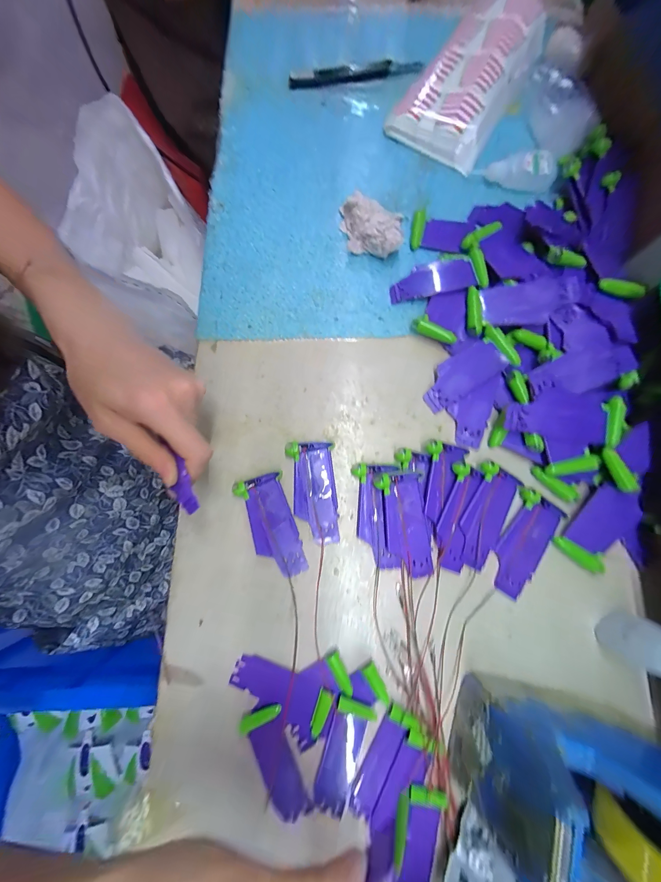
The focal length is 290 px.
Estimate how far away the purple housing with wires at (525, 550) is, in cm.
25.0
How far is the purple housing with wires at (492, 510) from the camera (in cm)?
25.2
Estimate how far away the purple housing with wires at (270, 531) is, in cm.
25.1
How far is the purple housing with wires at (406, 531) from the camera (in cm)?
24.8
